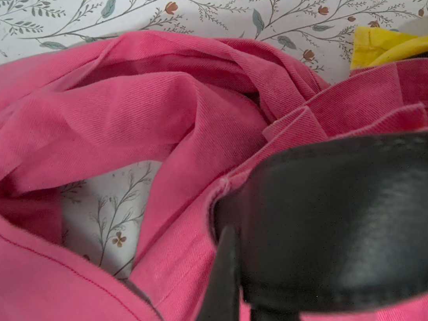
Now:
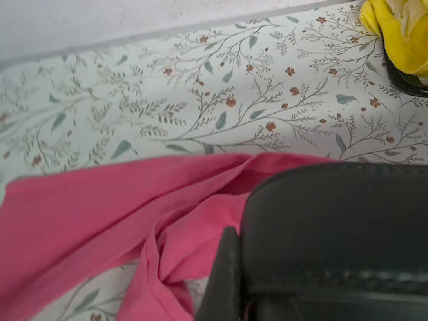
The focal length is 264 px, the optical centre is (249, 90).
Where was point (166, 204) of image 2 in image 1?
[16, 110]
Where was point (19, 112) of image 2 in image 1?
out of view
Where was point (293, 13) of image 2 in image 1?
out of view
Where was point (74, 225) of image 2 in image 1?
out of view
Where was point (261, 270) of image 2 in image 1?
on the gripper
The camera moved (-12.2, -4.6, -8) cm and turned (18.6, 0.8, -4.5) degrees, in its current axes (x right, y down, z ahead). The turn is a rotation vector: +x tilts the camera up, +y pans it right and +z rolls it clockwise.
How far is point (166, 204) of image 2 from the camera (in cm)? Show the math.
In image 1: (16, 110)
Lens distortion: small, but non-square pixels can throw off triangulation
Estimated depth ≈ 29.9 cm
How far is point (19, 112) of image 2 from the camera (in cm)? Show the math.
In image 1: out of view, so can't triangulate
Estimated depth ≈ 42.2 cm
